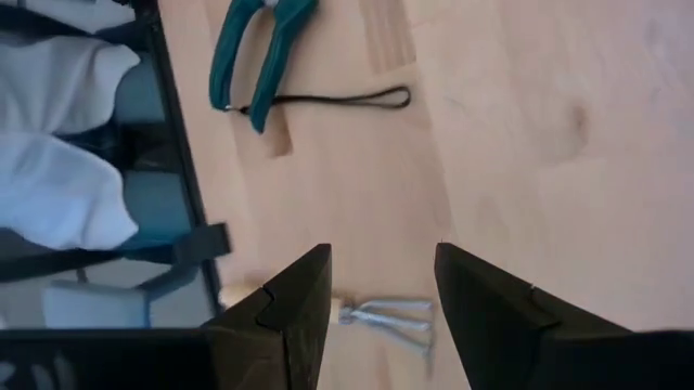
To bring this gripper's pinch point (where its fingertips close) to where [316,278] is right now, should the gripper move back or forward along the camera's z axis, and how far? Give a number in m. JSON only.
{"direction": "back", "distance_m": 0.030}

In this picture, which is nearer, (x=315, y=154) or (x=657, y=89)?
(x=657, y=89)

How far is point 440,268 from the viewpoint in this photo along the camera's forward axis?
0.101m

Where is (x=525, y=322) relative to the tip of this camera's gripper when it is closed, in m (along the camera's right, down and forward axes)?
(0.020, 0.004, -0.048)

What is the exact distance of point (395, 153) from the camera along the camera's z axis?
0.220 meters

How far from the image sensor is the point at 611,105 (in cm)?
17.5

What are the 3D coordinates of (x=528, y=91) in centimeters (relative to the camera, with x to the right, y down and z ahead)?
(9.7, -5.7, 18.9)

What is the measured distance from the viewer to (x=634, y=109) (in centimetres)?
17.1

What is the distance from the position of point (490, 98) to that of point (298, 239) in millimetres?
155

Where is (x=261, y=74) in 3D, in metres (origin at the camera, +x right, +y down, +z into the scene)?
(-0.058, -0.082, 0.234)

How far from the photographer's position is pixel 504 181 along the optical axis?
197mm

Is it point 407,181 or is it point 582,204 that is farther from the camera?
point 407,181

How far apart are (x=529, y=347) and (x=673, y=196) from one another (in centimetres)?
16.8

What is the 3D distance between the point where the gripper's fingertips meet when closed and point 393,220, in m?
0.117

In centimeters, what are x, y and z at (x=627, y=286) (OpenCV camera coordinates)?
(14.3, 4.6, 17.9)

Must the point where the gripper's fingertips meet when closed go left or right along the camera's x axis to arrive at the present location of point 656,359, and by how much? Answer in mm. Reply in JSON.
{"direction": "right", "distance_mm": 23}

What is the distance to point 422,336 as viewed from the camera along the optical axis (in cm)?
22.2

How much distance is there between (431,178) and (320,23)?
0.412 ft

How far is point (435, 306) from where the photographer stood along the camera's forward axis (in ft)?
0.715

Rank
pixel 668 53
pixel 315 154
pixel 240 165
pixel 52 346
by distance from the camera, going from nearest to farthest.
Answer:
pixel 52 346 < pixel 668 53 < pixel 315 154 < pixel 240 165

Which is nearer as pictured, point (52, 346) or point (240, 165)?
point (52, 346)

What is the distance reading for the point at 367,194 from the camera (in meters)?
0.230

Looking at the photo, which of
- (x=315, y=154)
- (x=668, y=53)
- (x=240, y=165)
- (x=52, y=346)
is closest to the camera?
(x=52, y=346)

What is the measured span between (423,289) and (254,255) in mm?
130

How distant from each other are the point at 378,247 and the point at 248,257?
0.351 ft

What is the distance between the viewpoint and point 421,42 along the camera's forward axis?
0.208m

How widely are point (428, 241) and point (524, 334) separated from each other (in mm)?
157
